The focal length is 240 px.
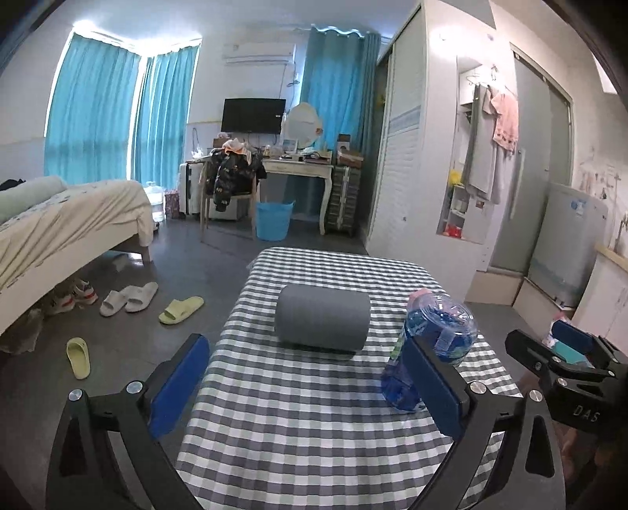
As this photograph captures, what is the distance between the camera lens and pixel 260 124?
2320 mm

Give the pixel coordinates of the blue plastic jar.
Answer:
[432, 345]

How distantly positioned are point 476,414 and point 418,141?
1.385m

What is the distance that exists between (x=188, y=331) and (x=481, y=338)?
103.2 centimetres

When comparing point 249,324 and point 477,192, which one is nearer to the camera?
point 249,324

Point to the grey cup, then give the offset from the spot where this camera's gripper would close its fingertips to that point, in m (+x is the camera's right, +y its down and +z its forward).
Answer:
[321, 316], offset (0.017, 0.015, 0.119)

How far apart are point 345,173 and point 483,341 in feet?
6.984

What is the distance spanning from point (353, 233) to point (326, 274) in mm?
2105

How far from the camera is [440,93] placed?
2.892 feet

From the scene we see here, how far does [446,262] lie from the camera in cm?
128.5

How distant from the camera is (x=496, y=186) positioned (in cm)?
101.0

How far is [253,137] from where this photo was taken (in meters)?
2.435

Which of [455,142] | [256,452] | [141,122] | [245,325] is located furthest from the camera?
[141,122]

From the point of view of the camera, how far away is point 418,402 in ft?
0.607

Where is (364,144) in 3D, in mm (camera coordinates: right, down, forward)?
(636, -1350, 2324)

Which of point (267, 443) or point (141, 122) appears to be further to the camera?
point (141, 122)

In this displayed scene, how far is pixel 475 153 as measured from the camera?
3.196ft

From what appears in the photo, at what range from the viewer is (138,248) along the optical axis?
1359mm

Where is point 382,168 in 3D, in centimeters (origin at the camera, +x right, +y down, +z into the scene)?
(64.0, -83.0, 180.5)
